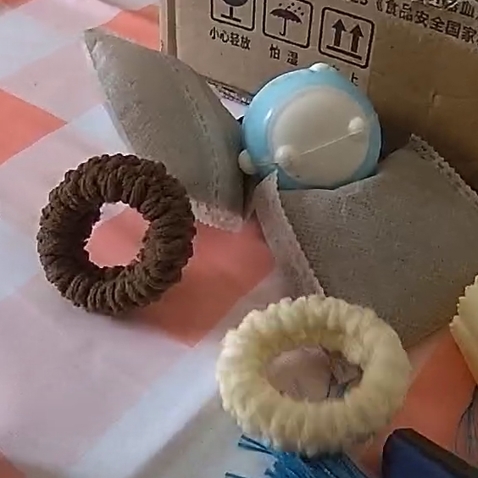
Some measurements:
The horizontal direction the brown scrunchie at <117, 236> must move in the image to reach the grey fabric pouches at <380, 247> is right.
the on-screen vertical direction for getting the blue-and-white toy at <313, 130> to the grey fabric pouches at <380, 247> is down
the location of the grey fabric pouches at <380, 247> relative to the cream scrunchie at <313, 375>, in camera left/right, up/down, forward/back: 2.2 centimetres right, 3.5 centimetres up and 1.2 centimetres forward
